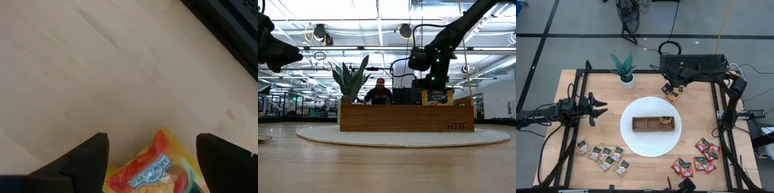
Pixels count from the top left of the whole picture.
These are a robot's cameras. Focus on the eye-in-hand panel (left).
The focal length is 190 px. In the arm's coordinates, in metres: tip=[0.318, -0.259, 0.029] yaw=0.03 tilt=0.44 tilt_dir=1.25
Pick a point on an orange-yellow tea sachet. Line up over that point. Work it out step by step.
Orange-yellow tea sachet: at (154, 173)
Spot straight below the gripper: (142, 132)
Gap right in the picture ≈ 0.006 m
Gap up in the picture ≈ -0.026 m
Picture right, in the arm's axes = (cos(yaw), sin(yaw)) = (cos(0.03), sin(0.03)) = (1.000, 0.030)
Picture up, in the arm's axes = (-sin(yaw), cos(yaw)) = (-0.030, 1.000)
Move = gap right × picture right + gap up × picture up = 0.006 × (1.000, 0.030) + (-0.026) × (-0.030, 1.000) = (0.007, -0.026) m
Target = tip + move = (0.318, -0.259) + (0.007, -0.026) = (0.325, -0.285) m
Length of the move = √(0.007² + (-0.026)²) = 0.027 m
Already lined up (within 0.02 m)? 0.027 ≥ 0.02, so no
